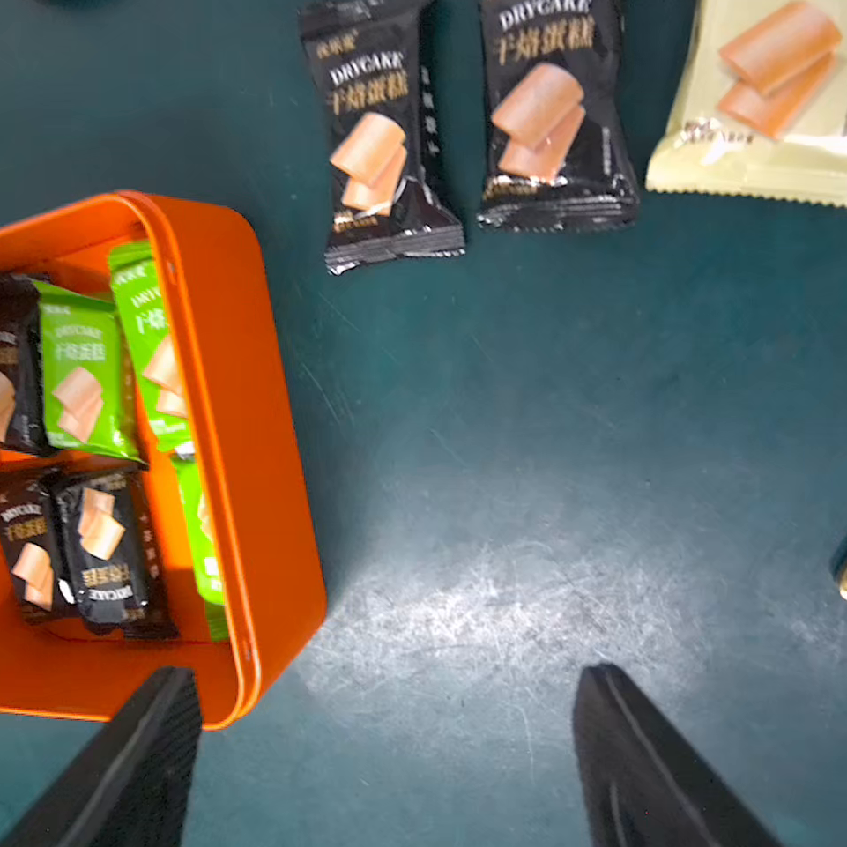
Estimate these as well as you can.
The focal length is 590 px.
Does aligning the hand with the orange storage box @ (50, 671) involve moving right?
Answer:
no
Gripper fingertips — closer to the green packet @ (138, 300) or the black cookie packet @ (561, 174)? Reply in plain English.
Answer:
Go with the black cookie packet.
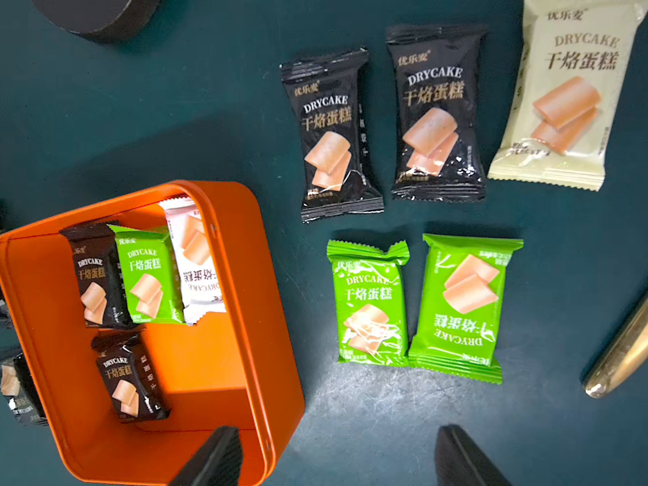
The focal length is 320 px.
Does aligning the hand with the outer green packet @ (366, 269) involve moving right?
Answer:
yes
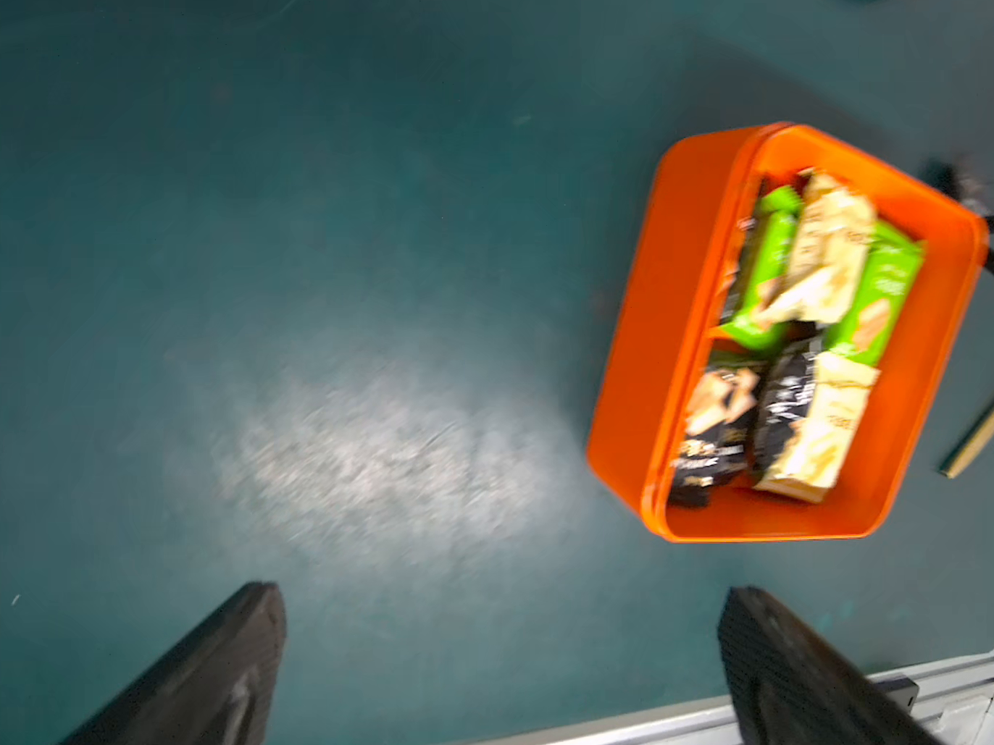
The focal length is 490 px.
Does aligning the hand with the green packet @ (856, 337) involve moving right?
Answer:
yes
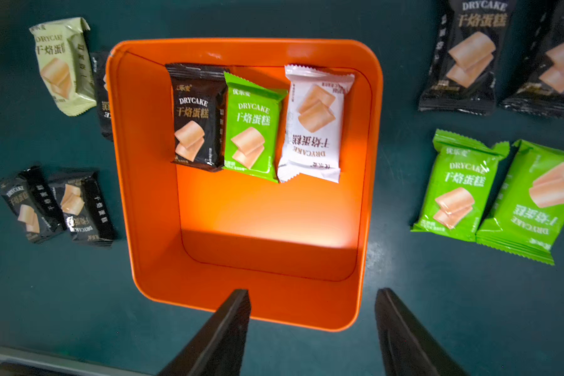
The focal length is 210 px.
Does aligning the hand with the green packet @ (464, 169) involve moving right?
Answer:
yes
